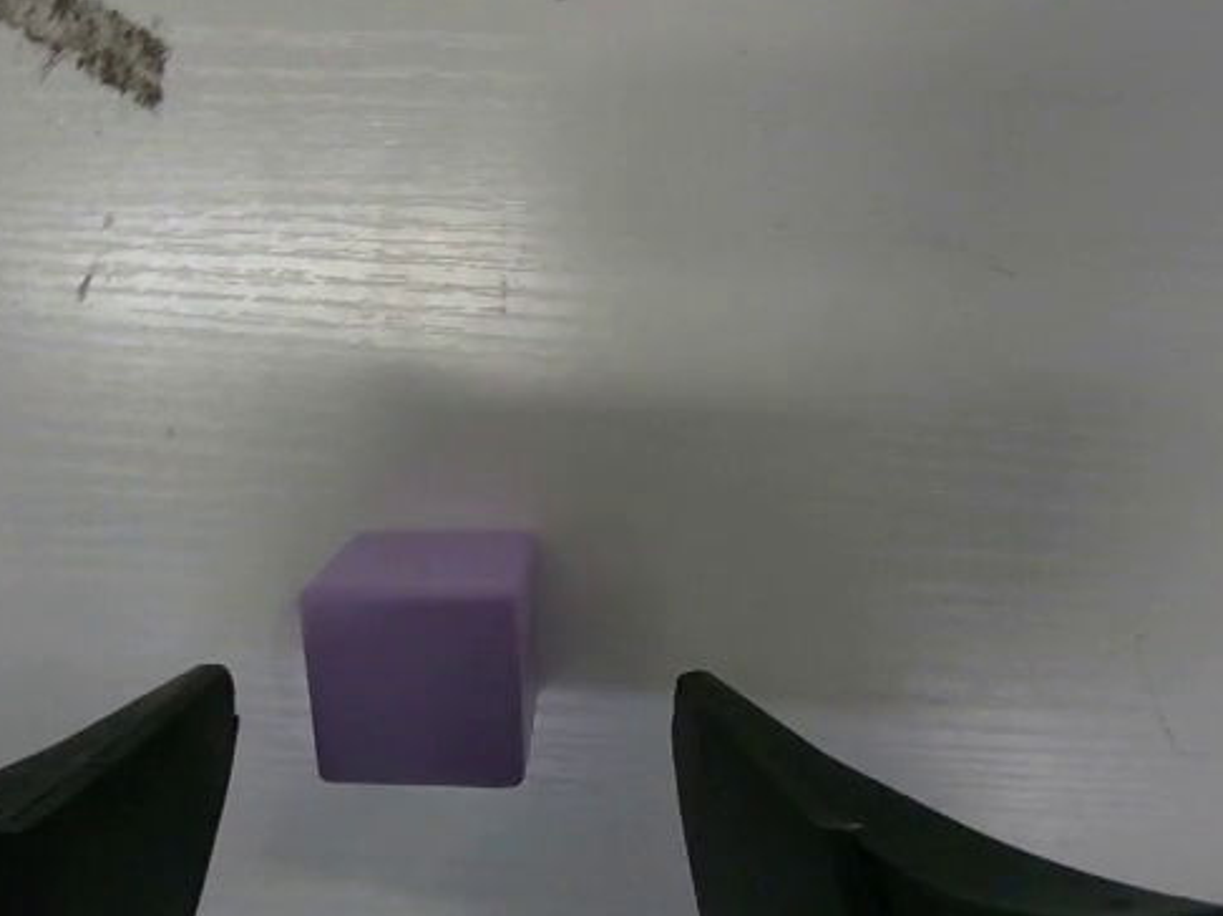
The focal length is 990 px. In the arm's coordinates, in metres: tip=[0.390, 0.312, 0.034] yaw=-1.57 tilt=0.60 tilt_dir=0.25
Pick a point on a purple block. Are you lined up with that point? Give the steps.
Purple block: pixel (418, 617)
Going straight down, the gripper lands at: (449, 693)
Offset right in the image: about 0.000 m
Offset up in the image: about 0.019 m
Image right, in the arm's axes = (cos(yaw), sin(yaw)) = (cos(-1.57), sin(-1.57)) = (0.001, -1.000)
Image up, in the arm's axes = (-sin(yaw), cos(yaw)) = (1.000, 0.001)
Move = offset right * image right + offset up * image up = 0.000 * (0.001, -1.000) + 0.019 * (1.000, 0.001) = (0.019, 0.000) m
Target = tip + move = (0.390, 0.312) + (0.019, 0.000) = (0.409, 0.312) m
Distance to move = sqrt(0.019^2 + 0.000^2) = 0.019 m
Lined up (within 0.02 m)? 0.019 < 0.02, so yes
